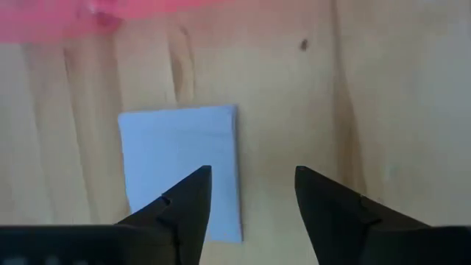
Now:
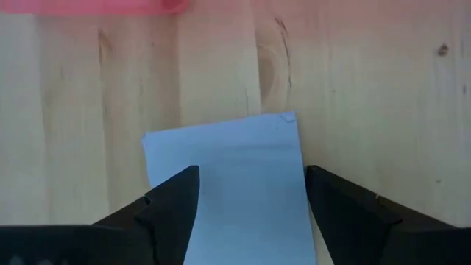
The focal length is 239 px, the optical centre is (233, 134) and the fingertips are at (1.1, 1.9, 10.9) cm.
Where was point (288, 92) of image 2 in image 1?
[194, 90]
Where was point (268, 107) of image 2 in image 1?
[181, 102]
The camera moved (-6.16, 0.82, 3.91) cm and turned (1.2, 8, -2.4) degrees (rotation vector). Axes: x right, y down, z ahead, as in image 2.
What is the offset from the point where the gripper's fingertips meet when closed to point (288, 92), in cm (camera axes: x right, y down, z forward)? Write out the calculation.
Match in image 1: (194, 90)
Lens distortion: small
With the camera's turn undone = (194, 90) rotated by (-1.2, -8, 2.4) degrees = (161, 91)
Parallax in x = 161 - 288 = -127 px
Pixels from centre = 161 - 233 = -72 px
Depth = (focal length · move right - pixels from centre · move ahead) / parallax = (239 · (-6.16) - (-72) · 3.91) / (-127) = (-1472.24 - (-281.52)) / (-127) = -1190.72 / (-127) = 9.4 cm
Right of the camera = (x - centre x) · depth / focal length = (288 - 233) · 9.4 / 239 = 2.2 cm
Down from the camera = (y - centre y) · depth / focal length = (92 - 134) · 9.4 / 239 = -1.7 cm
From the fingertips = (right, down, depth) - fingertips = (2.2, -1.7, 9.4) - (1.1, 1.9, 10.9) = (1.1, -3.6, -1.5) cm
Between the fingers? no
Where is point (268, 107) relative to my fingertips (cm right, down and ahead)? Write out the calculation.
Match in image 1: (181, 102)
Lens distortion: small
With the camera's turn undone = (181, 102) rotated by (-1.2, -8, 2.4) degrees = (146, 103)
Parallax in x = 146 - 268 = -122 px
Pixels from centre = 146 - 233 = -87 px
Depth = (focal length · move right - pixels from centre · move ahead) / parallax = (239 · (-6.16) - (-87) · 3.91) / (-122) = (-1472.24 - (-340.17)) / (-122) = -1132.07 / (-122) = 9.3 cm
Right of the camera = (x - centre x) · depth / focal length = (268 - 233) · 9.3 / 239 = 1.4 cm
Down from the camera = (y - centre y) · depth / focal length = (107 - 134) · 9.3 / 239 = -1.1 cm
From the fingertips = (right, down, depth) - fingertips = (1.4, -1.1, 9.3) - (1.1, 1.9, 10.9) = (0.3, -3.0, -1.6) cm
Between the fingers? no
